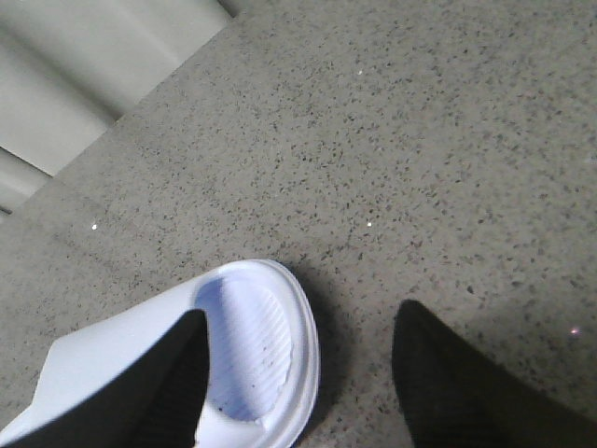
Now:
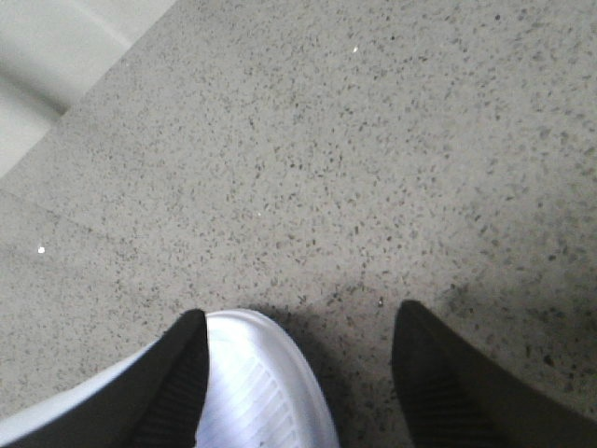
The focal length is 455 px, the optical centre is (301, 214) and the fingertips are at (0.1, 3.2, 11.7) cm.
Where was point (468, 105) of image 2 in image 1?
[437, 115]
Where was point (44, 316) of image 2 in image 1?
[95, 278]
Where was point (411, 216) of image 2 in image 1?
[388, 194]
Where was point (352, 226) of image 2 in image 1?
[345, 203]
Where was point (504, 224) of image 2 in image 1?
[451, 199]
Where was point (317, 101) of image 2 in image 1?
[328, 110]
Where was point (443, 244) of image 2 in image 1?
[408, 213]
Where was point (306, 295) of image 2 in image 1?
[306, 253]
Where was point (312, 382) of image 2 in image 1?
[308, 312]
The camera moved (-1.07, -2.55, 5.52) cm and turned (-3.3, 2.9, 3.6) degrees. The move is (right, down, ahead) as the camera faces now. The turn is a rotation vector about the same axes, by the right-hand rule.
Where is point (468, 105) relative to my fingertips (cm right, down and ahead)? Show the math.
Same point in image 1: (437, 115)
Lens distortion: small
Without the rotation = (437, 115) rotated by (3.3, -2.9, -3.6) degrees = (407, 81)
Shift in x = 407 - 468 = -61 px
Pixels from centre = 407 - 301 = 106 px
Depth = (focal length × move right - pixels from centre × move ahead) / shift = (455 × (-1.07) - 106 × 5.52) / (-61) = (-486.85 - 585.12) / (-61) = -1071.97 / (-61) = 17.6 cm
Right of the camera = (x - centre x) × depth / focal length = (468 - 301) × 17.6 / 455 = 6.5 cm
Down from the camera = (y - centre y) × depth / focal length = (105 - 214) × 17.6 / 455 = -4.2 cm
Offset = (right, down, depth) - fingertips = (6.5, -4.2, 17.6) - (0.1, 3.2, 11.7) = (6.4, -7.4, 5.9) cm
Between the fingers? no
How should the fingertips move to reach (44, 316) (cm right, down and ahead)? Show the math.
Same point in image 1: (95, 278)
Lens distortion: small
Without the rotation = (95, 278) rotated by (3.3, -2.9, -3.6) degrees = (72, 266)
Shift in y = 266 - 316 = -50 px
Pixels from centre = 266 - 214 = 52 px
Depth = (focal length × move down - pixels from centre × move ahead) / shift = (455 × (-2.55) - 52 × 5.52) / (-50) = (-1160.25 - 287.04) / (-50) = -1447.29 / (-50) = 28.9 cm
Right of the camera ≈ -16.1 cm
Down from the camera ≈ 6.4 cm
Offset = (right, down, depth) - fingertips = (-16.1, 6.4, 28.9) - (0.1, 3.2, 11.7) = (-16.2, 3.2, 17.2) cm
Between the fingers? no
